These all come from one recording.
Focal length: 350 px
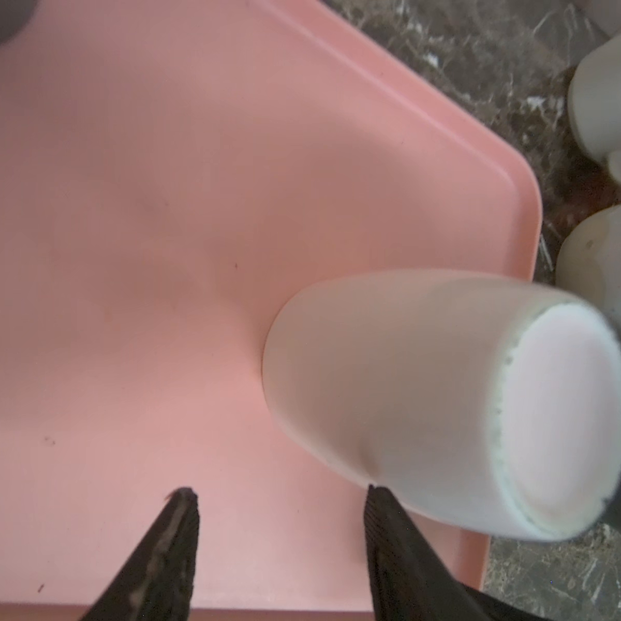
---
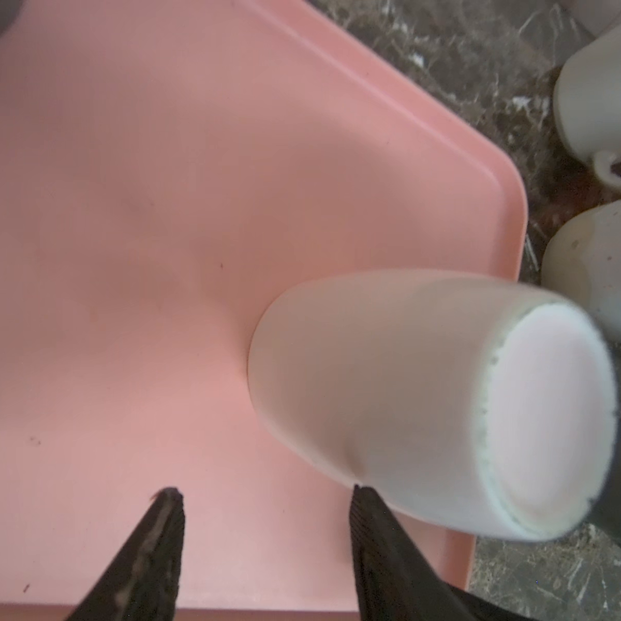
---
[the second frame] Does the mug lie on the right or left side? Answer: right
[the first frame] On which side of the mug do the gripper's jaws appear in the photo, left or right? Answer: left
